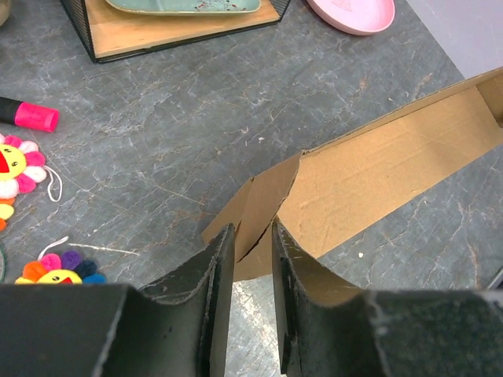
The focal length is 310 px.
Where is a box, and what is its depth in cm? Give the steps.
Pixel: (327, 192)
Edges: (343, 136), (386, 215)
Size in the image = sqrt((386 - 343)^2 + (215 - 136)^2) = 90 px
Real size ≈ 6.3 cm
Distance from the camera = focal length * real size / size in the image = 310 * 6.3 / 90 = 21.7 cm
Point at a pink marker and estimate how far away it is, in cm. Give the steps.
Pixel: (16, 113)
Edges: (25, 127), (30, 104)
Size in the image = sqrt((30 - 25)^2 + (127 - 104)^2) = 24 px
Real size ≈ 2.5 cm
Distance from the camera = focal length * real size / size in the image = 310 * 2.5 / 24 = 32.3 cm
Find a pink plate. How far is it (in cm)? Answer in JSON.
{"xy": [360, 17], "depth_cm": 57.0}
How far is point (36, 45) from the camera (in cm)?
35.7
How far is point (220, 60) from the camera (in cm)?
43.8
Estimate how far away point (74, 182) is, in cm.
32.2
